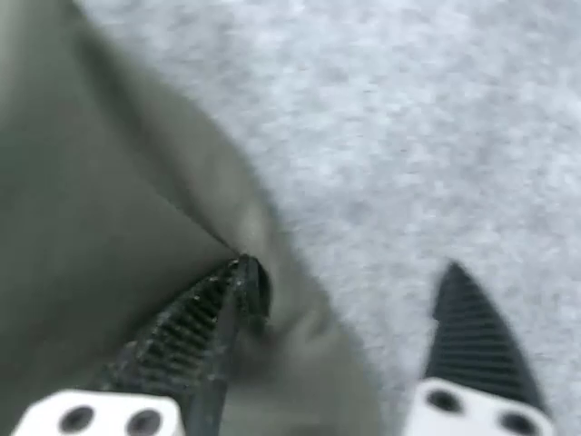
I'd like the distance from the camera to the point at (x=545, y=380). A rough figure will do. Answer: Approximately 6 inches.
Need depth of the point at (x=500, y=304) from the camera. A rough figure will do. Answer: I'd say 6 inches.
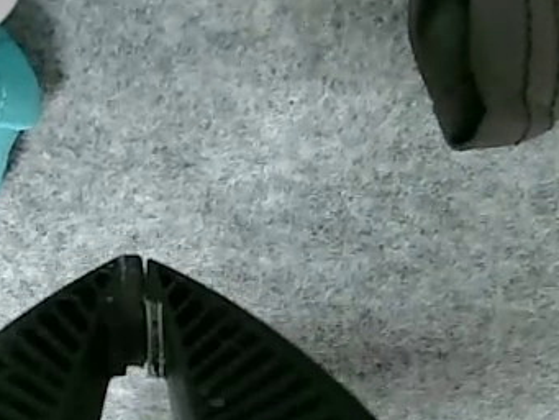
I'd like the distance from the camera to the point at (x=394, y=258). A rough figure will do. Answer: Approximately 8 inches.
Need depth of the point at (x=531, y=305) from the camera. A rough figure will do. Answer: I'd say 8 inches.
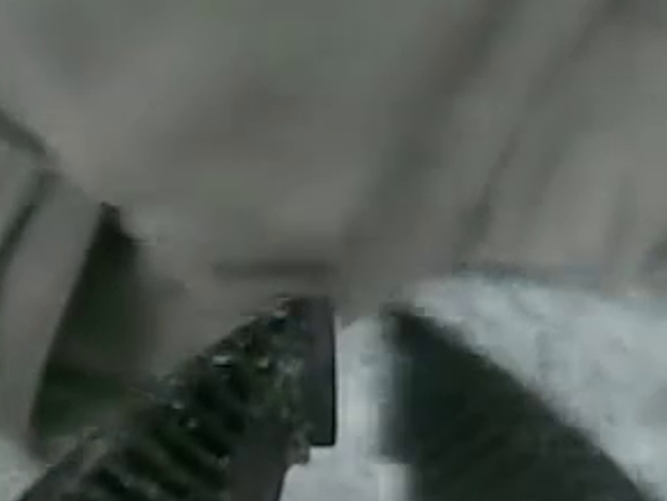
I'd like the distance from the camera to the point at (x=476, y=419). A rough figure will do. Answer: Approximately 4 inches.
Need depth of the point at (x=610, y=266) from the camera. A rough figure will do. Answer: I'd say 6 inches.
